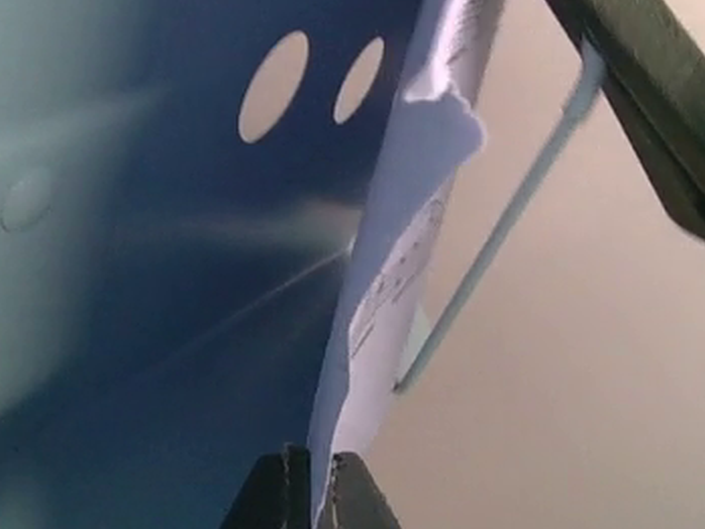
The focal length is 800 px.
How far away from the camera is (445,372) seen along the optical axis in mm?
531

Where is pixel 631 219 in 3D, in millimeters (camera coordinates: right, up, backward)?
(167, 28, -484)

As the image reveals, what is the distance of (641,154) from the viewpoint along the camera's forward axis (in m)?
0.157

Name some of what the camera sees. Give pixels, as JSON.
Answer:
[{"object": "lilac page", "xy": [417, 180]}]

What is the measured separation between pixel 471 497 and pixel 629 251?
0.203 m

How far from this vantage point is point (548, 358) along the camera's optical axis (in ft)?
1.708

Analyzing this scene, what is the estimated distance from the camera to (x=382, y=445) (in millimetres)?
554

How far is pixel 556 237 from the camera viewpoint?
19.39 inches

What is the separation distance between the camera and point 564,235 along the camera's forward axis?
491mm

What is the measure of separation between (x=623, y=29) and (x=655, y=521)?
0.507 meters

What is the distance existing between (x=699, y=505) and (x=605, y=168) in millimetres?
243

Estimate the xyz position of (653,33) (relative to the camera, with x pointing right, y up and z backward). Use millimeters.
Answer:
(46, 36, -123)

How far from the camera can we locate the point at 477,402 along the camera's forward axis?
1.759 ft

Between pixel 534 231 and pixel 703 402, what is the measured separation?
159 millimetres

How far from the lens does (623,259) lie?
493 mm
